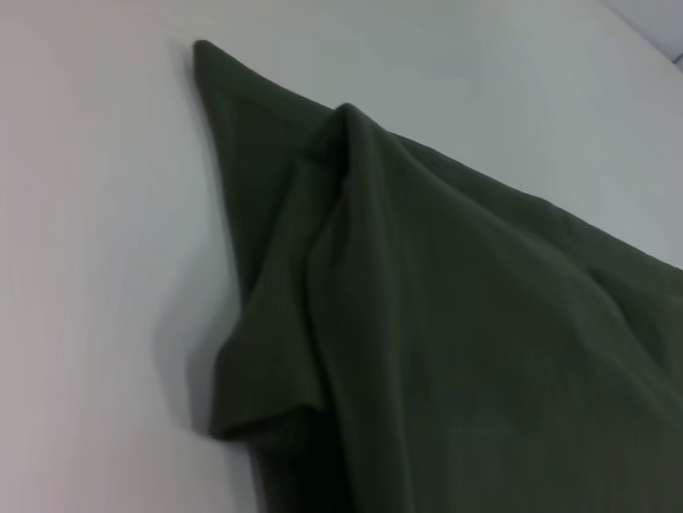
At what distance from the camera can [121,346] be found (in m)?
0.201

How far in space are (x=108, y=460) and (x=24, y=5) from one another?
167 mm

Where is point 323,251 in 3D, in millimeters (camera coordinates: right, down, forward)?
(-7, -2, 265)

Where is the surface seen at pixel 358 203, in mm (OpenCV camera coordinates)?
(7, -20, 283)

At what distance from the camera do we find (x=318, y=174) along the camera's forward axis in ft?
0.967

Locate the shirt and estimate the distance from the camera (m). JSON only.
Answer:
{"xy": [479, 350], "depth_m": 0.295}

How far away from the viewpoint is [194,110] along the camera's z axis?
0.933 ft

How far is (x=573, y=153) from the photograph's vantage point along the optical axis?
0.542 meters

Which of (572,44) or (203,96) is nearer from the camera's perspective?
(203,96)

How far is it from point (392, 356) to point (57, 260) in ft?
0.360

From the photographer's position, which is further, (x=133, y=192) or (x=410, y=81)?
(x=410, y=81)

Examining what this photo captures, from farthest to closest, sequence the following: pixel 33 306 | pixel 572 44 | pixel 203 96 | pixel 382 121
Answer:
pixel 572 44
pixel 382 121
pixel 203 96
pixel 33 306

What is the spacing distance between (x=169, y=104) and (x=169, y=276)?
81 millimetres

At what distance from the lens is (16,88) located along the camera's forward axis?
234 mm

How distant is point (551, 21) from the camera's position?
2.436 feet

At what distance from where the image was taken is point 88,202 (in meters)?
0.224

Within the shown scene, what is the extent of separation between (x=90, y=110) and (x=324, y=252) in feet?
0.303

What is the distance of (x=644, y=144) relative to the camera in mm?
684
